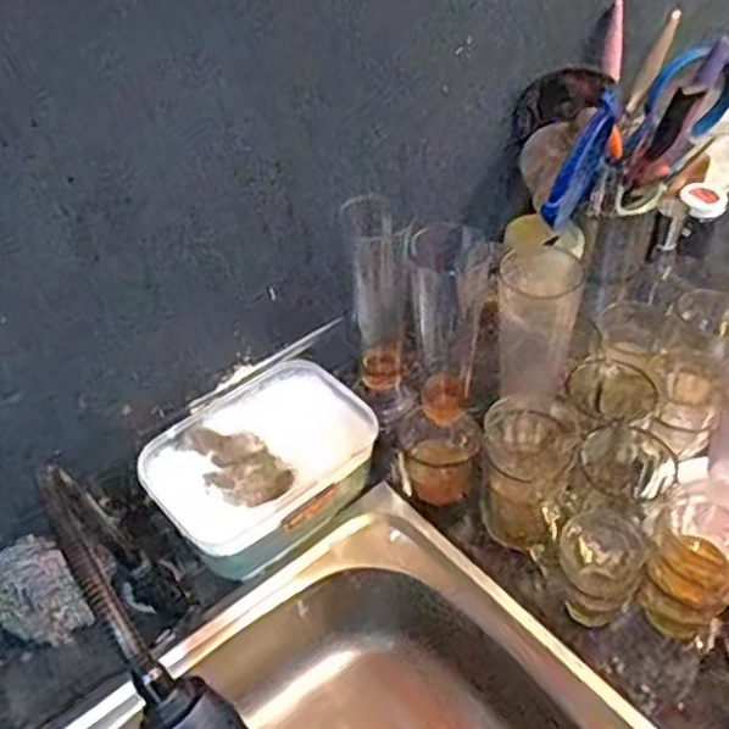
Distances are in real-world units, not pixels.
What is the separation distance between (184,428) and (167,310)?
0.377 feet

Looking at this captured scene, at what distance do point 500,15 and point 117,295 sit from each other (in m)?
0.49

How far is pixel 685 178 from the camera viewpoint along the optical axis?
98.7 cm

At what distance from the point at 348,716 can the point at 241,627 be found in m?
0.13

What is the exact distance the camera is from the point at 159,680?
0.41 metres

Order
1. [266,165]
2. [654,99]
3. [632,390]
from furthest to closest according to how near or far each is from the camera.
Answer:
1. [654,99]
2. [632,390]
3. [266,165]

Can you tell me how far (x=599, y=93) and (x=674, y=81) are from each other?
0.469 ft

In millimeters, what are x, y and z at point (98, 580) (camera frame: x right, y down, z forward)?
(-144, 117, 421)

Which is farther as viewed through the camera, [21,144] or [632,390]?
[632,390]

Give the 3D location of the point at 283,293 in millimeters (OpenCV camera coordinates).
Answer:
(-77, -68, 741)

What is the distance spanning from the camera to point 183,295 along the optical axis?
2.200 feet

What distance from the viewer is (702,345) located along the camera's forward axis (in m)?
0.74

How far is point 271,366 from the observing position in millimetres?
766

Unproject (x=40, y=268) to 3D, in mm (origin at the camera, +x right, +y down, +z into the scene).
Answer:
(-234, -69, 564)

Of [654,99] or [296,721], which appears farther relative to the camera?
[654,99]

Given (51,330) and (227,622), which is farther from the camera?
(227,622)

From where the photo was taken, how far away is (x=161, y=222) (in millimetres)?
621

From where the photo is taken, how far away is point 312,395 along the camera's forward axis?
2.442 feet

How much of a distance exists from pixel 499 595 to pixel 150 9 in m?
0.53

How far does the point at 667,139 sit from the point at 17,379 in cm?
67.6

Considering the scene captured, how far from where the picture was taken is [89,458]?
0.69 metres

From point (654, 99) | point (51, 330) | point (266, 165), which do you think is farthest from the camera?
point (654, 99)

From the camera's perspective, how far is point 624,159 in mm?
916
